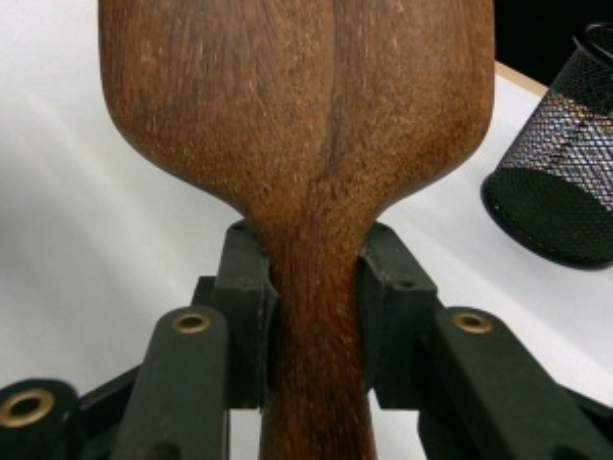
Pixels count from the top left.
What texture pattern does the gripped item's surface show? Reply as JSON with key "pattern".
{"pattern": "wood grain"}
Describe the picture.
A dark robotic gripper holds a brown wooden spatula by its neck above a white surface, with a black mesh cup at the right.
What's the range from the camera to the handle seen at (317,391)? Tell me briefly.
About 7.7 centimetres.
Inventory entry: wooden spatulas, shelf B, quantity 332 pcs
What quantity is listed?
The listed quantity is 332 pcs.
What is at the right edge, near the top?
It is a black mesh cup, like a pen holder.
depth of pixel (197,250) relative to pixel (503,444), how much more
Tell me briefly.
Pixel (197,250) is 14.8 centimetres farther back.
